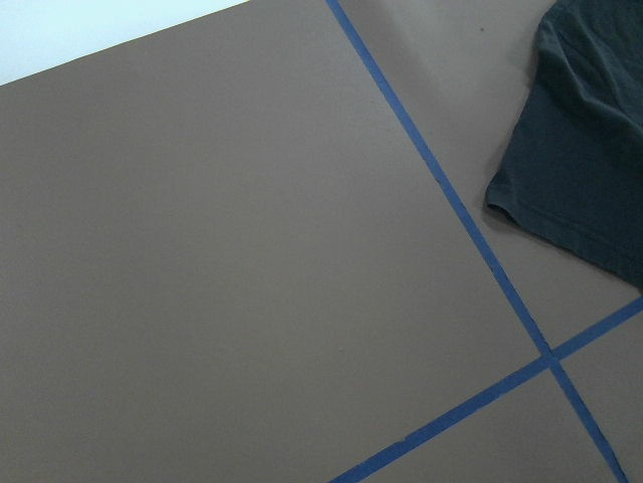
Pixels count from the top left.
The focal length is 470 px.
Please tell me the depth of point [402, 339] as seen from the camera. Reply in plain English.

From where the picture was taken, point [402, 339] is about 36.1 cm away.

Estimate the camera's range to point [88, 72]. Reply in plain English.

Point [88, 72] sits 40.6 cm from the camera.

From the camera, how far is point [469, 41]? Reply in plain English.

Point [469, 41] has a depth from the camera of 44.8 cm.

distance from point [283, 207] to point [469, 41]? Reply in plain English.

The estimated distance from point [469, 41] to point [283, 207] is 24.7 cm.

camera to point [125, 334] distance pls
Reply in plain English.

The picture puts point [125, 334] at a depth of 34.5 cm.

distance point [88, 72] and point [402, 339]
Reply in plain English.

Going straight from point [88, 72] to point [402, 339] covers 34.9 cm.

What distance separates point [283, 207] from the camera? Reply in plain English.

From the viewpoint of this photo, point [283, 207] is 38.4 cm away.

